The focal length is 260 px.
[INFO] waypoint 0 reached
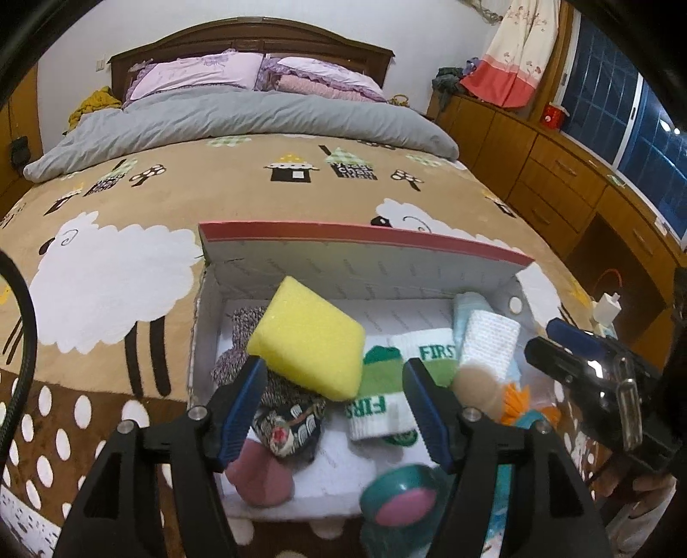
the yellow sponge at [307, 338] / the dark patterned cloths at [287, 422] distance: 4.9 centimeters.
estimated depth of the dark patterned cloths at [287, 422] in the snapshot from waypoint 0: 13.3 centimeters.
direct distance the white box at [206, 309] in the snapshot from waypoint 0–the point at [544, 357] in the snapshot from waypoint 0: 22.6 centimeters.
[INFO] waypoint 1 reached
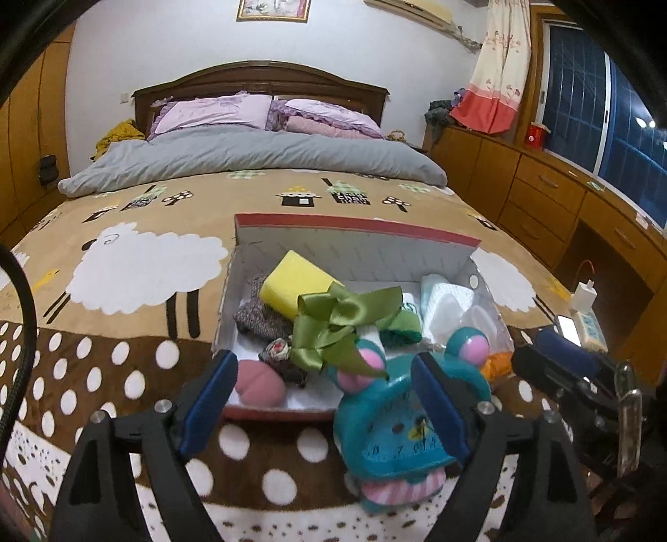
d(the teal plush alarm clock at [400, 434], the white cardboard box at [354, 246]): 18.7 centimeters.
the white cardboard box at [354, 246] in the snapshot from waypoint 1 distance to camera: 26.5 centimeters.
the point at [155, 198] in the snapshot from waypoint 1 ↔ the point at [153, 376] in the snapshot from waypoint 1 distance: 58.2 centimeters.
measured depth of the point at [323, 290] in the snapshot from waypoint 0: 21.6 centimeters.
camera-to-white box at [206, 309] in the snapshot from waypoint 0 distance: 16.1 centimeters.
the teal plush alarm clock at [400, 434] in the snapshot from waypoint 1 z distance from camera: 13.7 centimeters.
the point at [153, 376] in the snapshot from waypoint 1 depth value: 18.9 centimeters.
